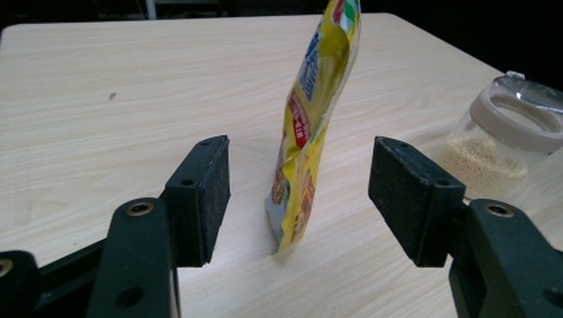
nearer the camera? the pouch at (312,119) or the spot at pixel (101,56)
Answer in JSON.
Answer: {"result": "pouch at (312,119)"}
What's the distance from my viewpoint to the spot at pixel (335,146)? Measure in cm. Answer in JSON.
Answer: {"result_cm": 32.9}
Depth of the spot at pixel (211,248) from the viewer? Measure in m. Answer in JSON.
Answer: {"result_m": 0.084}
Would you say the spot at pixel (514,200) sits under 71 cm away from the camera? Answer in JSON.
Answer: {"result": true}
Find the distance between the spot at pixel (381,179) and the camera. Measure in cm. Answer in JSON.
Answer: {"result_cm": 10.0}
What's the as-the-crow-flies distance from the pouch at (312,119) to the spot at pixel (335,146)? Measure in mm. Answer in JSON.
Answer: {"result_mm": 191}
